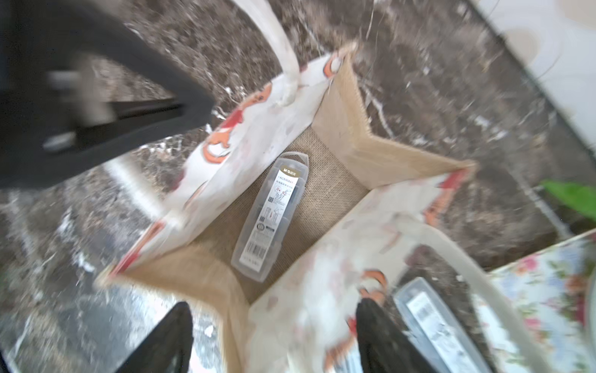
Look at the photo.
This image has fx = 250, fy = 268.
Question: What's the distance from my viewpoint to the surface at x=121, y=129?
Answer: Roughly 9.8 centimetres.

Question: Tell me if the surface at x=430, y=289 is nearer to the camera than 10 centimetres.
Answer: Nope

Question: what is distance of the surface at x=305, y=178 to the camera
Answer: About 29.0 centimetres.

